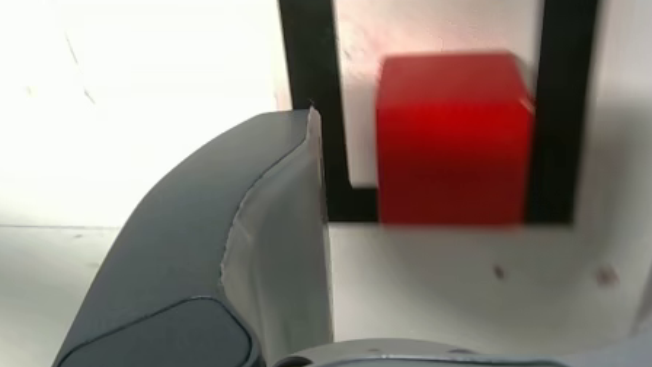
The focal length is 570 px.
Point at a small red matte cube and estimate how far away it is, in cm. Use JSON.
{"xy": [454, 112], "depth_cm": 14.8}
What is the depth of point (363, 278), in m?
0.232
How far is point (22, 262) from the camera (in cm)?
26.3
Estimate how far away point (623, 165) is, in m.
0.189
